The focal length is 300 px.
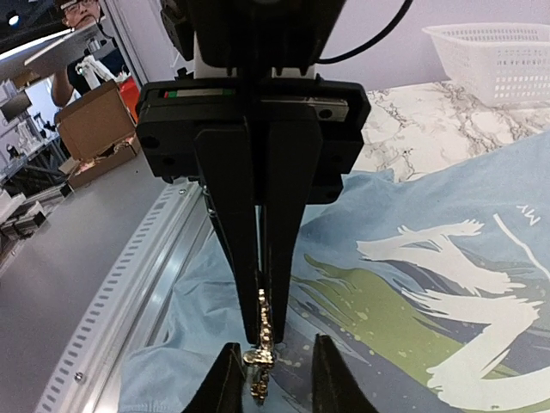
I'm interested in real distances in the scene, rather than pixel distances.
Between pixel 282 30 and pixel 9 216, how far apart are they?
96.0 centimetres

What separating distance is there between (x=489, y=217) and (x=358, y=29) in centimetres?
47.4

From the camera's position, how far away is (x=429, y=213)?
0.230m

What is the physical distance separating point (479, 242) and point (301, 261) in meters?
0.146

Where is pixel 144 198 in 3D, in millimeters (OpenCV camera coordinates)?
(-195, -9, 443)

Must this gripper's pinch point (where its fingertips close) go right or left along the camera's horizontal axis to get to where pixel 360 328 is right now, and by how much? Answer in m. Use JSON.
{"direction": "right", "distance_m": 0.058}

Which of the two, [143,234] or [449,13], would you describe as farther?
[449,13]

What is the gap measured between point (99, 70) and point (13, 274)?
3.193ft

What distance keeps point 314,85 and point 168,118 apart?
6.2 cm

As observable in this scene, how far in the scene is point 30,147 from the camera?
2.401 metres

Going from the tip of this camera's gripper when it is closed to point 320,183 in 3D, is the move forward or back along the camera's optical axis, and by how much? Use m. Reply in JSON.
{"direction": "forward", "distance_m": 0.061}

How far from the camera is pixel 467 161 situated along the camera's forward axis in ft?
0.849

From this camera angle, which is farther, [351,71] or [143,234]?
[351,71]

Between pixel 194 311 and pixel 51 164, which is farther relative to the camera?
pixel 51 164

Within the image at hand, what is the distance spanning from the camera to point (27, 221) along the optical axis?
21.20 inches

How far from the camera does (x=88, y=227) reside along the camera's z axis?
0.434 metres

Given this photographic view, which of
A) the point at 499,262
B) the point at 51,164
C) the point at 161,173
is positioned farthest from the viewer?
the point at 51,164

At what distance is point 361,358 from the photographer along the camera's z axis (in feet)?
0.506

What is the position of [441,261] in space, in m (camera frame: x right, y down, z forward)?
(0.129, 0.042, 0.192)

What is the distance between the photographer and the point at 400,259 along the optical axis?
206 millimetres

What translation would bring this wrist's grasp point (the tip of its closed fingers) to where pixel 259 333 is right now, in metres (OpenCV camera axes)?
(-0.004, -0.008, 0.000)

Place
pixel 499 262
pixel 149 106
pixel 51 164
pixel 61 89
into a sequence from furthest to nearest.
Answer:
pixel 51 164
pixel 61 89
pixel 499 262
pixel 149 106

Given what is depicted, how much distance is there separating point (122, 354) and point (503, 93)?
56.8 cm

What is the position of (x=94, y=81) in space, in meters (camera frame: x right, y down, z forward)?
(-0.762, -0.536, 1.069)

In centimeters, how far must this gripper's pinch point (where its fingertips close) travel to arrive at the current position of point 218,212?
5.2

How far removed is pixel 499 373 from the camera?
4.49 inches

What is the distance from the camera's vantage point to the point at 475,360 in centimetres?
12.7
